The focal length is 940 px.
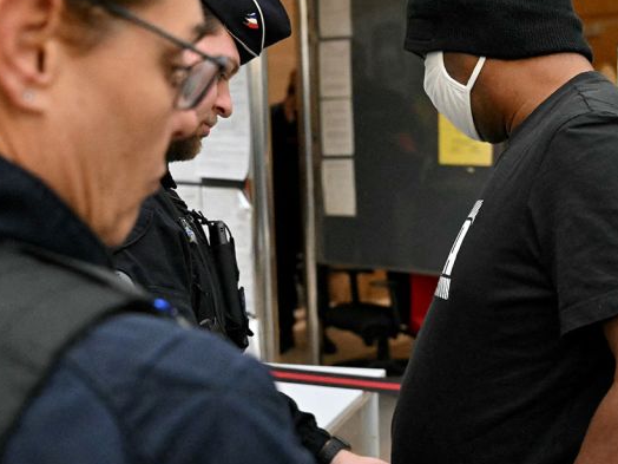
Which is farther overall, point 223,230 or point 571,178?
point 223,230

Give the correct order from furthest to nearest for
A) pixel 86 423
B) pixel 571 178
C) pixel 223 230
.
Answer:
pixel 223 230 > pixel 571 178 > pixel 86 423

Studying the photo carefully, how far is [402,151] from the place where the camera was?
14.8ft

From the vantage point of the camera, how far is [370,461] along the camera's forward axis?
5.45ft

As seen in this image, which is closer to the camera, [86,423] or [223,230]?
[86,423]

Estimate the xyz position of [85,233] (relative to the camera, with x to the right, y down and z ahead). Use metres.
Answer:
(-0.15, 0.00, 0.66)

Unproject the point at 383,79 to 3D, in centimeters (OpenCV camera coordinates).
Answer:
(36, -74, 454)

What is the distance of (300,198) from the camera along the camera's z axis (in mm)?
5143

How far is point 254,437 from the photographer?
0.57 metres

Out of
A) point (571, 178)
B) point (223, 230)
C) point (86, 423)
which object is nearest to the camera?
point (86, 423)

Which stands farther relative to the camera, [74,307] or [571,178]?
[571,178]

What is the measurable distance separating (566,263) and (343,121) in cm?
353

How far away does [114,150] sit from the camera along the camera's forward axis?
0.69 meters

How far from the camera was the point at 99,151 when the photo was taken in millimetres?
686

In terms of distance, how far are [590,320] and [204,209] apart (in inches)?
103

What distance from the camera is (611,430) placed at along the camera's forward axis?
3.89 ft

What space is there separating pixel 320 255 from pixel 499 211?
3617 millimetres

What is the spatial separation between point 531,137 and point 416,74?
3.14m

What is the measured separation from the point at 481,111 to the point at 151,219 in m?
0.58

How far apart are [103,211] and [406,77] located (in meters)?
3.89

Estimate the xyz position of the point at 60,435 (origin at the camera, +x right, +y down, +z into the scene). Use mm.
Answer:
(-135, 110, 525)

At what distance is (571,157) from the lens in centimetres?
125

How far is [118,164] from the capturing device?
2.31 ft
